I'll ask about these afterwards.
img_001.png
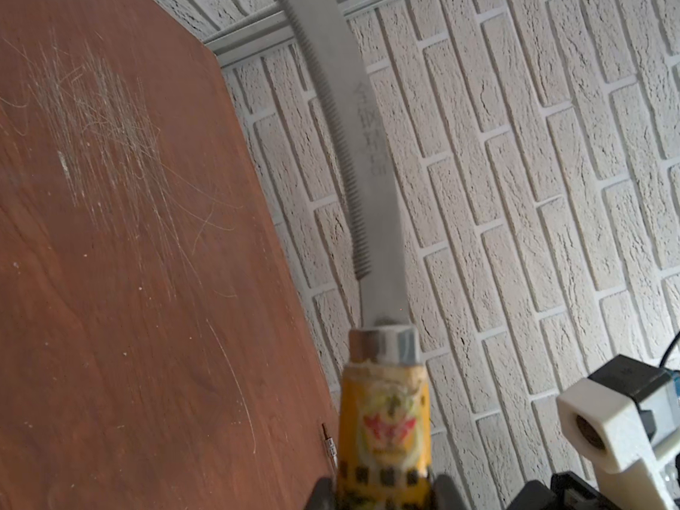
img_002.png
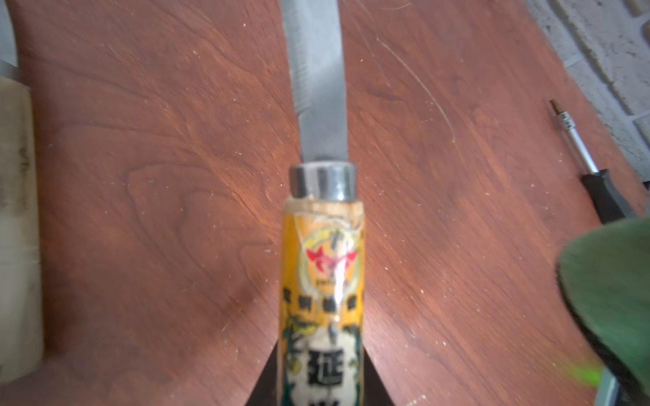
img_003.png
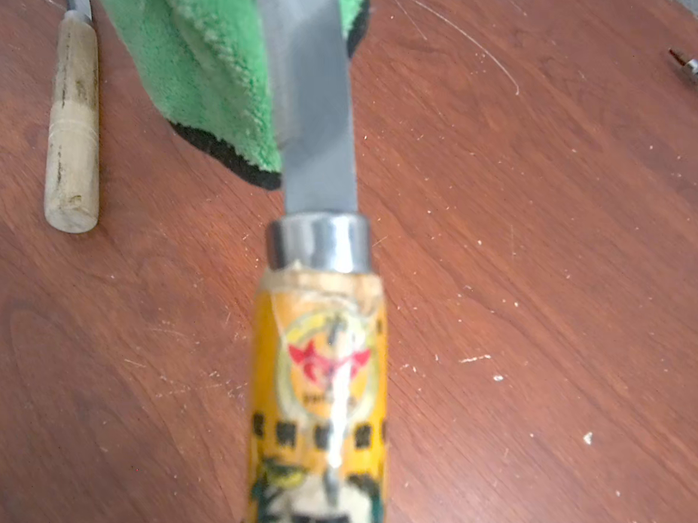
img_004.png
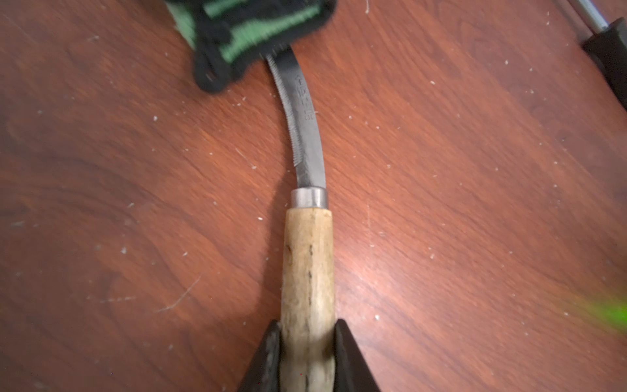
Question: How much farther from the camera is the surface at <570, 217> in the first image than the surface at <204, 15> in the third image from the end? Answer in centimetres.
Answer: 40 centimeters

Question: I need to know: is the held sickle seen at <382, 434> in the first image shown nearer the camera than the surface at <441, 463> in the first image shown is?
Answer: yes

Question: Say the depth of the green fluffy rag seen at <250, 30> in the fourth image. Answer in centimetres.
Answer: roughly 10 centimeters

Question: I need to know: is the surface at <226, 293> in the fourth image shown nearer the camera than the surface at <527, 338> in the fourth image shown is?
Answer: yes

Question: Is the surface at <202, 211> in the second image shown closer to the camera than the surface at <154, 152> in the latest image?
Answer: no

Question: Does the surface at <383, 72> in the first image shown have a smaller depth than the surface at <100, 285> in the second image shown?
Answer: no

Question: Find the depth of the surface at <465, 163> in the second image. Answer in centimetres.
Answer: roughly 22 centimeters

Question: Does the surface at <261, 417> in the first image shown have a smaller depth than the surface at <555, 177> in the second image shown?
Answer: no

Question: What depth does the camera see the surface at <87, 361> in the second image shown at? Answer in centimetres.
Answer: roughly 11 centimeters

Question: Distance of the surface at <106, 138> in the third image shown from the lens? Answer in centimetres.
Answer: roughly 23 centimeters

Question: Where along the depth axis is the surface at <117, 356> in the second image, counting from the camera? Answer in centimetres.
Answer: roughly 12 centimeters

